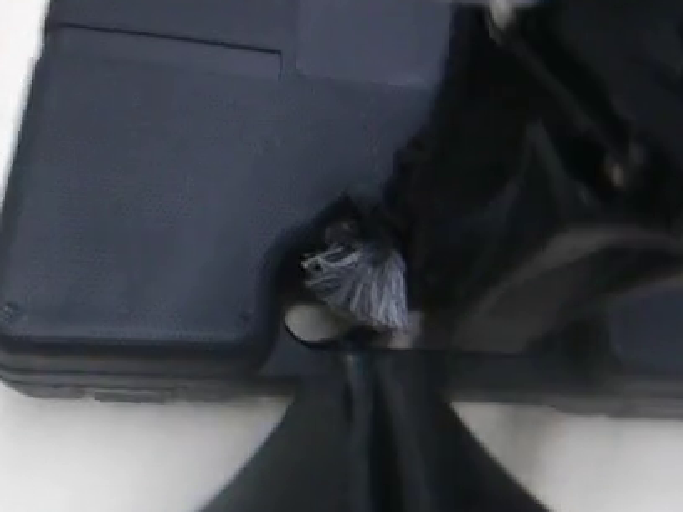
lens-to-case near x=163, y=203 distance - 25.4 cm
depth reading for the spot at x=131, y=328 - 23.8 cm
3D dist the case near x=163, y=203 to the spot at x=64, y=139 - 3.7 cm
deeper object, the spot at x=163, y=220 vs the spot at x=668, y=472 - the spot at x=668, y=472
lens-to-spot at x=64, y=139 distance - 25.8 cm
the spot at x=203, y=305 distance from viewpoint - 24.3 cm
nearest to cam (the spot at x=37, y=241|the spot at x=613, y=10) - the spot at x=613, y=10
